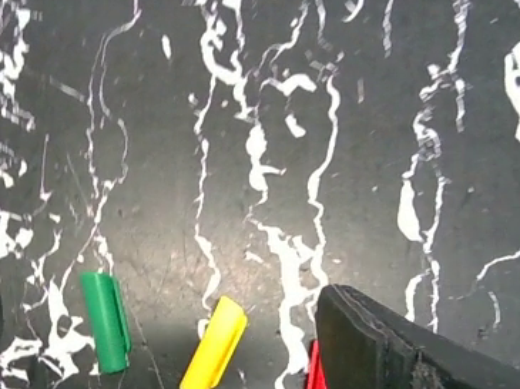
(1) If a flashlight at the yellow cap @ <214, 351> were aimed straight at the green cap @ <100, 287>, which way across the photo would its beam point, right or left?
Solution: left
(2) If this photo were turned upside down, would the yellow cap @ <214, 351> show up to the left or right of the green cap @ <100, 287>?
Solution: left
